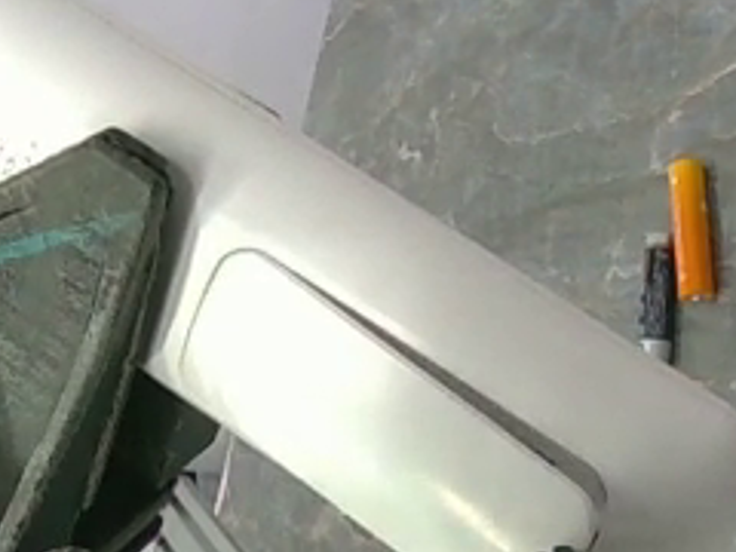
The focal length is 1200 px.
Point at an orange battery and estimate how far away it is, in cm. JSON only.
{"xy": [688, 176], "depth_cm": 35.8}
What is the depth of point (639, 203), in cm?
38.7
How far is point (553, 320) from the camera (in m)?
0.153
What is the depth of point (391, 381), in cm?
15.2
